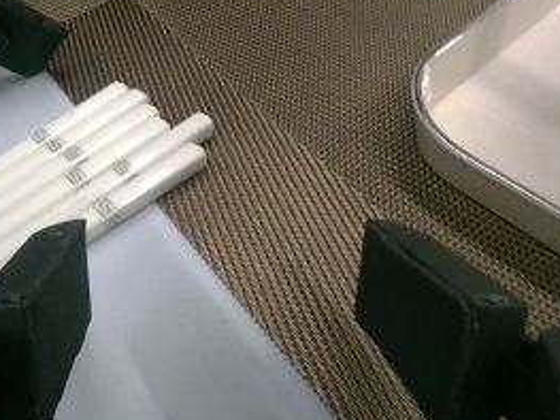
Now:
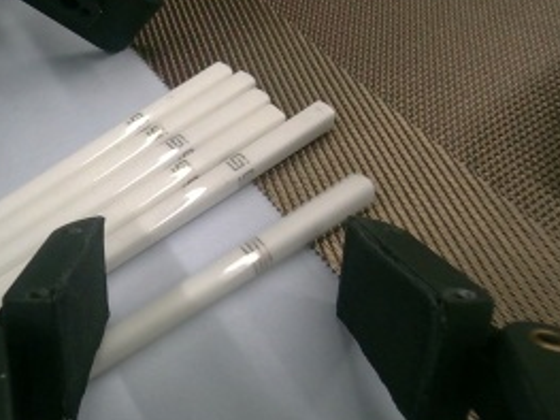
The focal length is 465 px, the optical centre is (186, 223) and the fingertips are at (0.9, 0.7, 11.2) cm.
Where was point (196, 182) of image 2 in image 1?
[88, 186]
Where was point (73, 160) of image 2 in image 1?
out of view
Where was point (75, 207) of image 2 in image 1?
out of view
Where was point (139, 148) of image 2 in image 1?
[41, 159]
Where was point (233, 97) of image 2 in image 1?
[125, 111]
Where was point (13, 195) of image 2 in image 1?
out of view
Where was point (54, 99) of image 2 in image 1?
out of view
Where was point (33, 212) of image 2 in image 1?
out of view
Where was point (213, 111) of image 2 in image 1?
[107, 125]
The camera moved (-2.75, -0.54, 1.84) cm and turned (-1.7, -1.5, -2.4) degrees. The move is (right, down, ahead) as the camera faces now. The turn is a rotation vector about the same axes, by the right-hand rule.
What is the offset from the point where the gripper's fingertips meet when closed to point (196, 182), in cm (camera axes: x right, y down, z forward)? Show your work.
Same point in image 1: (88, 186)
Lens distortion: small
Without the rotation = (88, 186) rotated by (1.7, 1.5, 2.4) degrees = (102, 168)
Parallax in x = 102 - 196 = -94 px
Pixels from centre = 102 - 186 = -84 px
Depth = (focal length * move right - pixels from centre * move ahead) / parallax = (465 * (-2.75) - (-84) * 1.84) / (-94) = (-1278.75 - (-154.56)) / (-94) = -1124.19 / (-94) = 12.0 cm
Right of the camera = (x - centre x) * depth / focal length = (196 - 186) * 12.0 / 465 = 0.3 cm
Down from the camera = (y - centre y) * depth / focal length = (182 - 223) * 12.0 / 465 = -1.1 cm
Offset = (right, down, depth) - fingertips = (0.3, -1.1, 12.0) - (0.9, 0.7, 11.2) = (-0.6, -1.8, 0.8) cm
Is that point where the fingertips would close? maybe
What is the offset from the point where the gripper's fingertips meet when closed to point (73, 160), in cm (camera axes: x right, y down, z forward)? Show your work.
Same point in image 1: out of view, so can't triangulate
Estimated depth: about 12.6 cm
Right of the camera = (x - centre x) * depth / focal length = (73 - 186) * 12.6 / 465 = -3.1 cm
Down from the camera = (y - centre y) * depth / focal length = (160 - 223) * 12.6 / 465 = -1.7 cm
Offset = (right, down, depth) - fingertips = (-3.1, -1.7, 12.6) - (0.9, 0.7, 11.2) = (-4.0, -2.4, 1.4) cm
Is that point where the fingertips would close? no
